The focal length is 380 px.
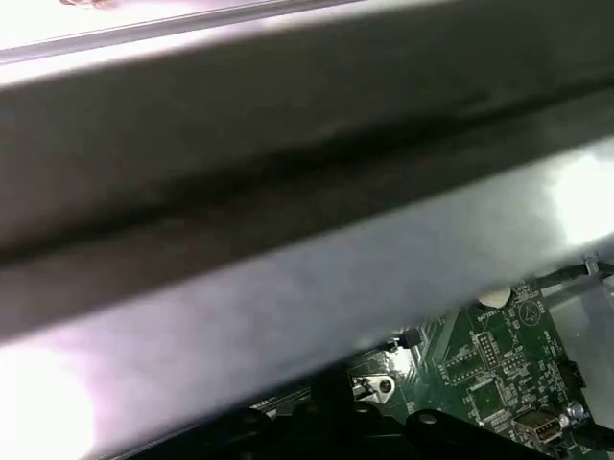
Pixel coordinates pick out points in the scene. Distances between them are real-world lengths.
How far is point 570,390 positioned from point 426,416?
0.446 feet

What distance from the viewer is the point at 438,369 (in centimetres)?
17.8

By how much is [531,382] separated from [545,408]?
0.01m

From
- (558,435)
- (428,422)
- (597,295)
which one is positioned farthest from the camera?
(597,295)

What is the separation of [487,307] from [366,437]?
0.12 m

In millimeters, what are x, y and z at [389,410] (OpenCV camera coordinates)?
(38, 79, 170)

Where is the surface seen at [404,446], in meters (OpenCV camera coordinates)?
(0.023, 0.050, 0.090)

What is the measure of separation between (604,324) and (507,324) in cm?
7.5

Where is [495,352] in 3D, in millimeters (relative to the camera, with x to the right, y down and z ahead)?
(93, 57, 185)

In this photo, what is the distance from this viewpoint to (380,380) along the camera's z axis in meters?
0.17

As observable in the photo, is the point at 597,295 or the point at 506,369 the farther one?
the point at 597,295

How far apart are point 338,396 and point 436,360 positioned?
0.08 metres

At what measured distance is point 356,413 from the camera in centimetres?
10.6

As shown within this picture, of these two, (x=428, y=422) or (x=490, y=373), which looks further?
(x=490, y=373)

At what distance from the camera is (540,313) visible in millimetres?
193

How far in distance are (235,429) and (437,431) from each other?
5.0cm

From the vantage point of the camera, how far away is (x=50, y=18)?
192 mm

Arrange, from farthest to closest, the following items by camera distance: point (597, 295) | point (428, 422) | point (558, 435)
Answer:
point (597, 295) → point (558, 435) → point (428, 422)

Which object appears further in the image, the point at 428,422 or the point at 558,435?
the point at 558,435

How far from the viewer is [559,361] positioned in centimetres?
19.0

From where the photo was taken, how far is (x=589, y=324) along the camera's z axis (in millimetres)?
213

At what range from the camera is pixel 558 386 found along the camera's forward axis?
7.40 inches

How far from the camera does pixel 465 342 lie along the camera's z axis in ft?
0.60
